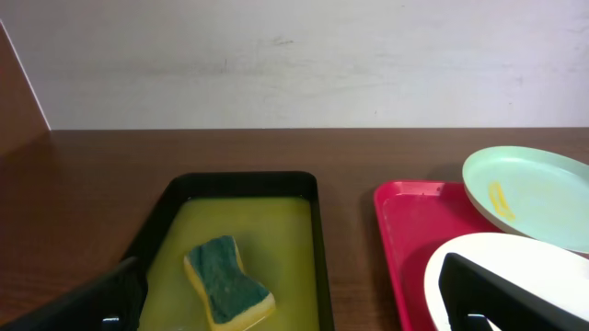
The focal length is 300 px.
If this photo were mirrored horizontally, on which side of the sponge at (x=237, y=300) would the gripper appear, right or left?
left
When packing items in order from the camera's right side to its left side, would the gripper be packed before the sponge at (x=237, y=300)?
yes
